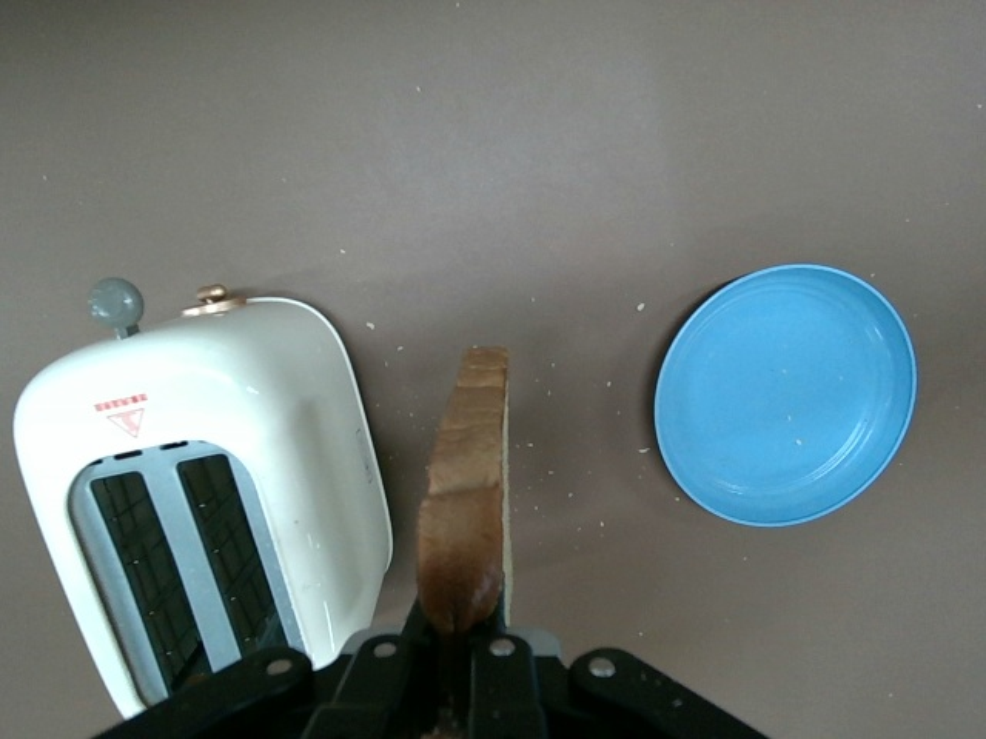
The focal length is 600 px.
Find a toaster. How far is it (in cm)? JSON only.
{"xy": [196, 458], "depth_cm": 29.8}
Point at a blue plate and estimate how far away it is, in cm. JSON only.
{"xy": [786, 396], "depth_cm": 45.3}
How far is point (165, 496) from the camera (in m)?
0.28
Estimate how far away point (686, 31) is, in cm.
39.9
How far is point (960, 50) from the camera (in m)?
0.41
